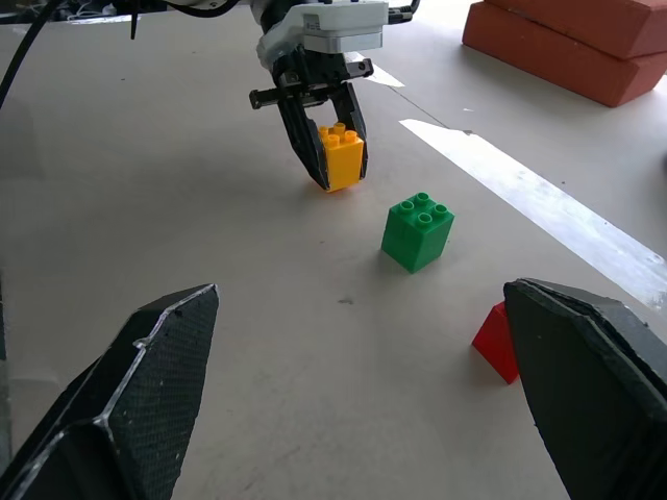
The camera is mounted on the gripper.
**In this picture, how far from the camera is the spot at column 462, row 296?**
The spot at column 462, row 296 sits about 25.1 cm away.

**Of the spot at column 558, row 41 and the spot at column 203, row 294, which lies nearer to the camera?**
Pretty sure it's the spot at column 203, row 294.

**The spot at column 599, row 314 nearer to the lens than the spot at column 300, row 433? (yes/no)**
Yes.

